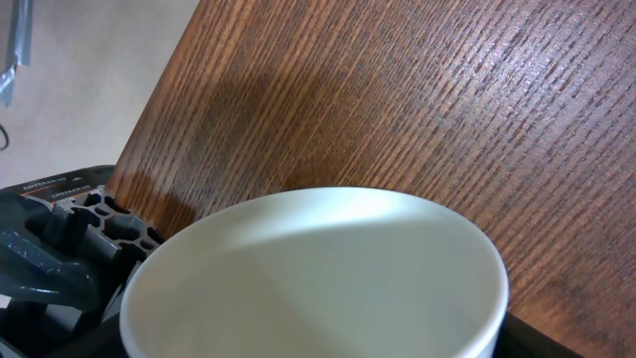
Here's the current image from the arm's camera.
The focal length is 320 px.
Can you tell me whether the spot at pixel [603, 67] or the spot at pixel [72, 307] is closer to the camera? The spot at pixel [603, 67].
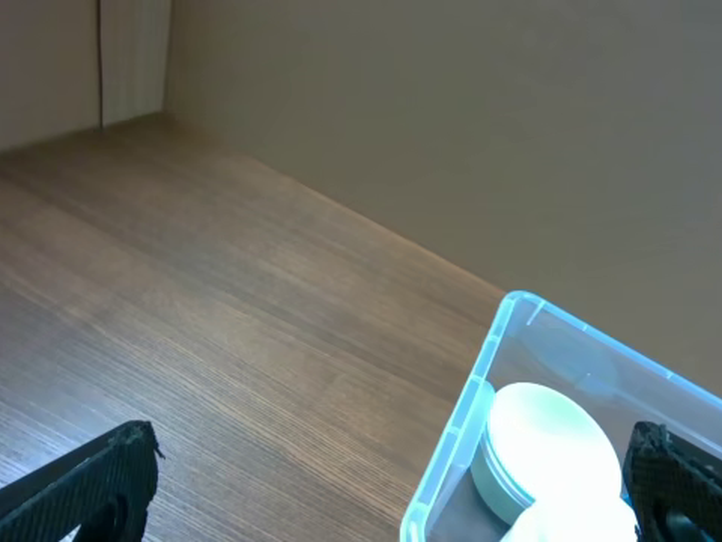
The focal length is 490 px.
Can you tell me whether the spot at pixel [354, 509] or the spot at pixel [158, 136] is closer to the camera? The spot at pixel [354, 509].
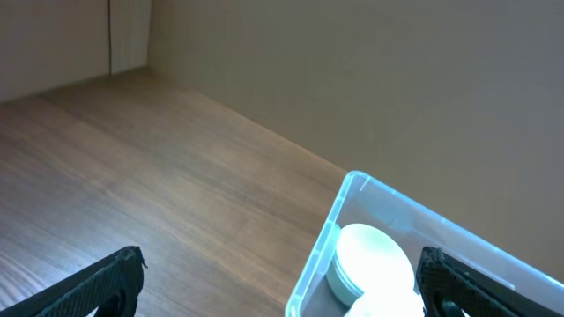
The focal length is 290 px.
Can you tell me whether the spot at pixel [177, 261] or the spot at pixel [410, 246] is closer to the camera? The spot at pixel [177, 261].
